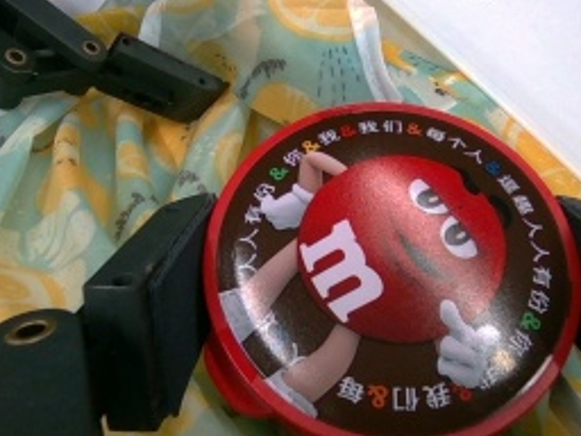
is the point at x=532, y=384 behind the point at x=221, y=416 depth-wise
No.
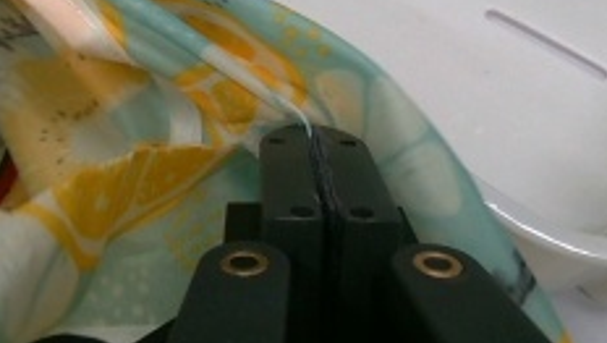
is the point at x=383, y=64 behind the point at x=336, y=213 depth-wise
Yes.
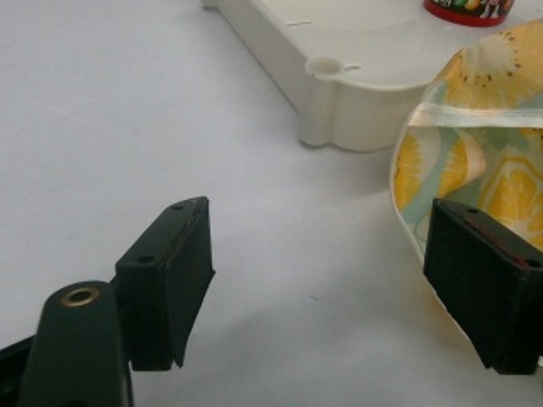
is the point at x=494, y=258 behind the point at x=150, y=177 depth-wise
No.
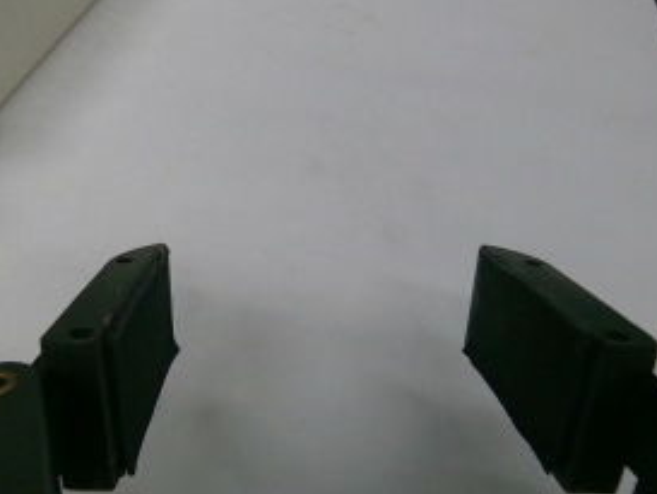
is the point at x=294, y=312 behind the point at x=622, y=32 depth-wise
No.
